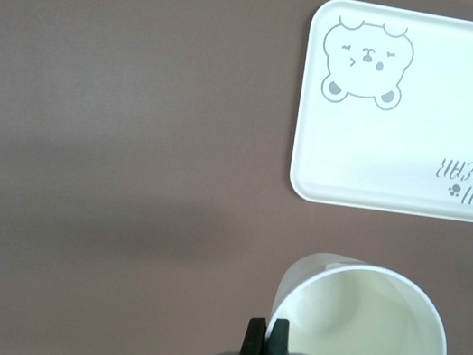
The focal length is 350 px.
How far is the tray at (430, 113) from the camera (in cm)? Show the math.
Actual span: about 22.2 cm
Edges: (415, 213), (447, 18)
Span in pixels = sqrt((447 - 415)^2 + (213 - 18)^2) = 198 px
Distance from the camera = focal length * actual span / span in pixels = 350 * 22.2 / 198 = 39.2 cm
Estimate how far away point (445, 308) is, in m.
0.475
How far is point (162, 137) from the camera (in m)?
0.405
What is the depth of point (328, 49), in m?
0.386
